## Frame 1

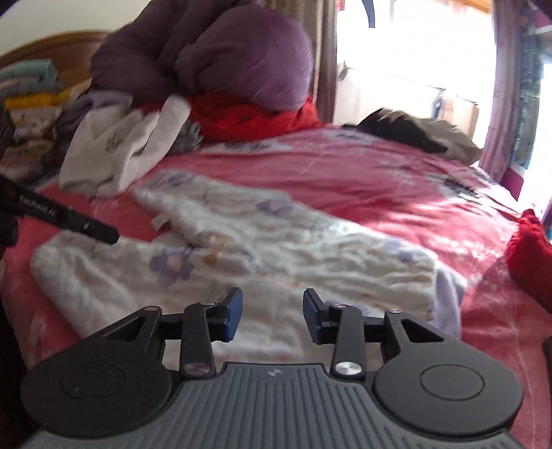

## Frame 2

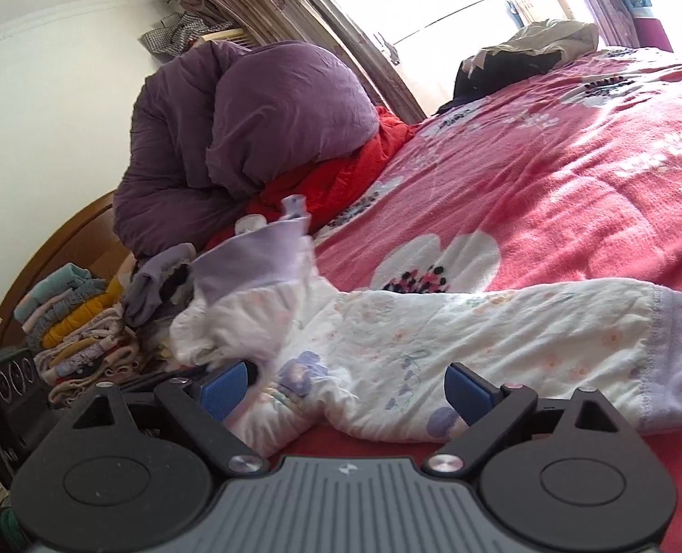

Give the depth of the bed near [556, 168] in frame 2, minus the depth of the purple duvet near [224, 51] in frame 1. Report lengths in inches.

-9.9

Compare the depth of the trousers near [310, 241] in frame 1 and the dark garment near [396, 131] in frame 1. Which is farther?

dark garment

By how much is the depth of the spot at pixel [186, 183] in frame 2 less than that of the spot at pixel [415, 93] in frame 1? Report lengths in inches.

67.5

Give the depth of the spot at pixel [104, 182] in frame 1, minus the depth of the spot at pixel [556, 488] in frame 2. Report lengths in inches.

14.9

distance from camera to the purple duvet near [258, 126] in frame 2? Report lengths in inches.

26.5

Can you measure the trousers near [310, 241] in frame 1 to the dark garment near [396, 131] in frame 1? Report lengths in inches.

35.0

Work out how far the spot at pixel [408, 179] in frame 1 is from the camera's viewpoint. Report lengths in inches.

21.1

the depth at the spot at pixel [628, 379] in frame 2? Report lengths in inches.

4.8

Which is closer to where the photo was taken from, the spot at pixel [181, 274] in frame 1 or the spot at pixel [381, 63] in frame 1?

spot at pixel [181, 274] in frame 1

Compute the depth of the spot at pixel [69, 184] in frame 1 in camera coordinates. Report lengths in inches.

16.0

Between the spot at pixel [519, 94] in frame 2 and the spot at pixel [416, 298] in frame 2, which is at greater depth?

spot at pixel [519, 94] in frame 2

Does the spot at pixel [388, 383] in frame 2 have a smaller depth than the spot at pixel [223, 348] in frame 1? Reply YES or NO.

NO

